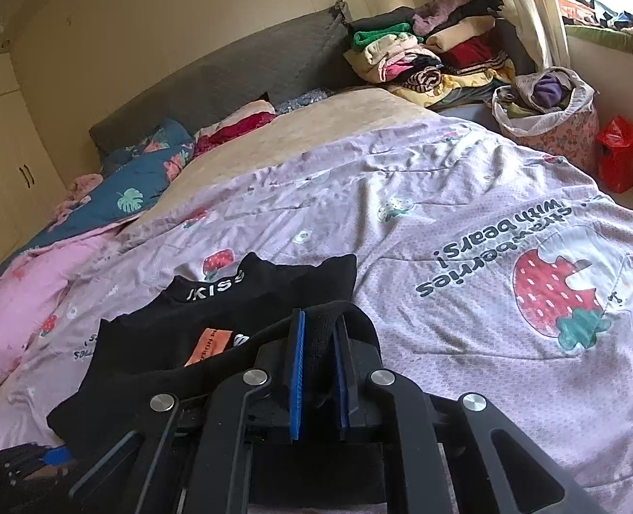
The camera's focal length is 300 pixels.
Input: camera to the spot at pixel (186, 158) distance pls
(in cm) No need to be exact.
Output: Looks like 143 cm.
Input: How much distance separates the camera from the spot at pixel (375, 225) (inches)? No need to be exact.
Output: It's about 15 in away.
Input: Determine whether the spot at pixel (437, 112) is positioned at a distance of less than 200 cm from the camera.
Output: yes
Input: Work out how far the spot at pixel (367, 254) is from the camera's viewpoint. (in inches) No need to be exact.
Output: That's 13 in.
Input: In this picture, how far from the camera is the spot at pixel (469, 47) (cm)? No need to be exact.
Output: I'd estimate 113 cm.
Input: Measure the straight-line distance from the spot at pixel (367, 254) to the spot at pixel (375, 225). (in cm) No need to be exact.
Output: About 6 cm, straight-line.
